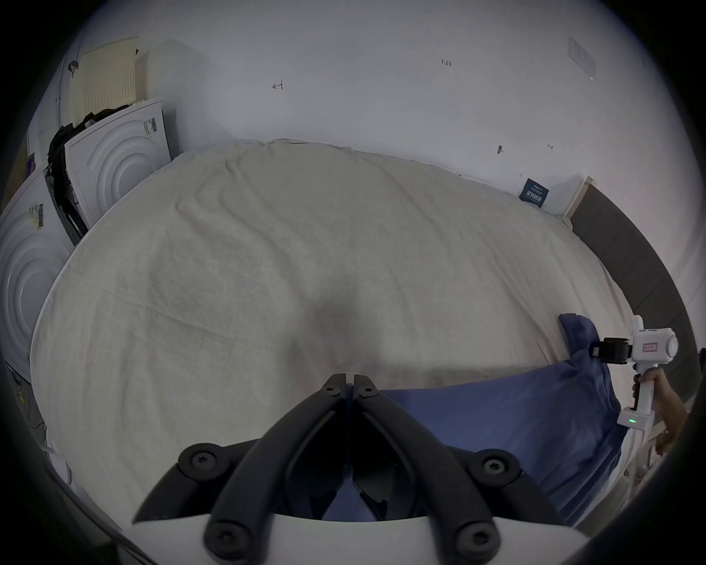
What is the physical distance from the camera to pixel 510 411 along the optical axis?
0.17 metres

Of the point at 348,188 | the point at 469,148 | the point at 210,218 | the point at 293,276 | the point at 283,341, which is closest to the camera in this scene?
the point at 283,341

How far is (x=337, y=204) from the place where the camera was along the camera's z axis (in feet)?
1.26

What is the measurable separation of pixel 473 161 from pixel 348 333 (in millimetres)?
948

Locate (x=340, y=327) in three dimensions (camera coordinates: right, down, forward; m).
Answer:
(-0.014, 0.047, 0.223)

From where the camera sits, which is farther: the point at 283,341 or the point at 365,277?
the point at 365,277

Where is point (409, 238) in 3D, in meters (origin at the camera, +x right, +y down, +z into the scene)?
(0.096, -0.077, 0.345)

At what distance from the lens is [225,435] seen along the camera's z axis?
0.445 feet

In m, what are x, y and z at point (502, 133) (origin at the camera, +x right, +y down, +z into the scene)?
(0.645, -0.648, 0.595)

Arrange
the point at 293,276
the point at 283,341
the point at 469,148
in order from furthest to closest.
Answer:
1. the point at 469,148
2. the point at 293,276
3. the point at 283,341

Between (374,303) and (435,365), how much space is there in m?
0.10

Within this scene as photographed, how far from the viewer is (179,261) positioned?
24.5cm

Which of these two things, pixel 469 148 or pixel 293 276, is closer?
pixel 293 276

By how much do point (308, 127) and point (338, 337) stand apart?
886 mm

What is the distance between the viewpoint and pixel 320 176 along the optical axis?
0.47 meters

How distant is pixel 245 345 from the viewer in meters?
0.19

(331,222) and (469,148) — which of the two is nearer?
(331,222)

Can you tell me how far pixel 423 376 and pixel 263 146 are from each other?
0.86 m

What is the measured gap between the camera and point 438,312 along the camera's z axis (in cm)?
25.3

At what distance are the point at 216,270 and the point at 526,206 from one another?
1.09m

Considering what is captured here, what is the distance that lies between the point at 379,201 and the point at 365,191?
0.158ft

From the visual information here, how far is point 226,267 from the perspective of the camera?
0.818 feet

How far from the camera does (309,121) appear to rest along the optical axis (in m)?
0.69
